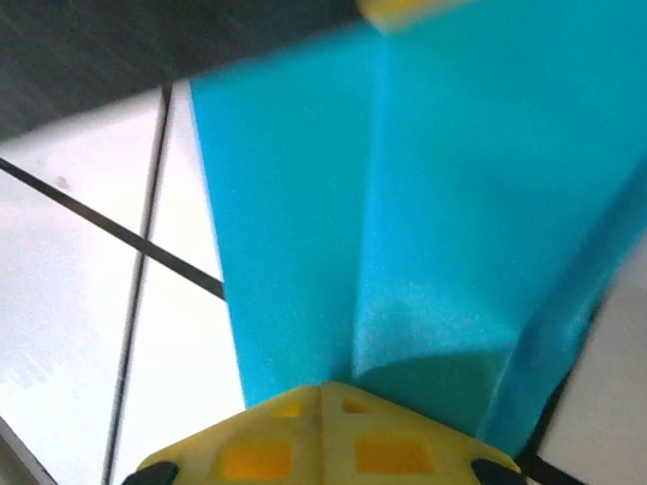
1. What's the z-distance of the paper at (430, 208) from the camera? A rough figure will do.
3 inches
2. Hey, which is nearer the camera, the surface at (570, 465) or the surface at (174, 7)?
the surface at (174, 7)
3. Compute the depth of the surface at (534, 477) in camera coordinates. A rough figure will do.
3 inches
